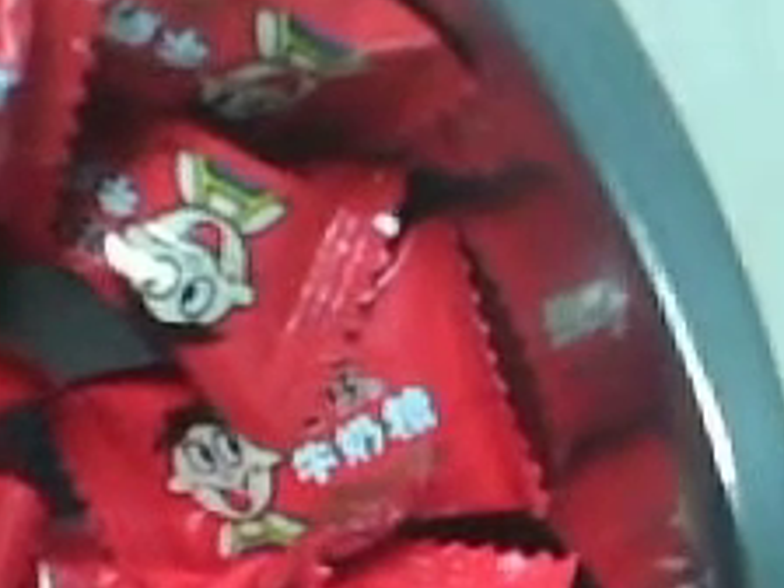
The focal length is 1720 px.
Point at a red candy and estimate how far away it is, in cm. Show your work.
Position in the image: (250, 260)
Edge pixels: (67, 247), (356, 315)
Size in pixels = √((356 − 67)² + (315 − 247)²) = 297 px
Real size ≈ 2.7 cm
Distance = focal length × real size / size in pixels = 1720 × 2.7 / 297 = 15.6 cm
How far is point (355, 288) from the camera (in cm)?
15.6
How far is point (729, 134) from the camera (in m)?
0.178
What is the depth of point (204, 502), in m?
0.164
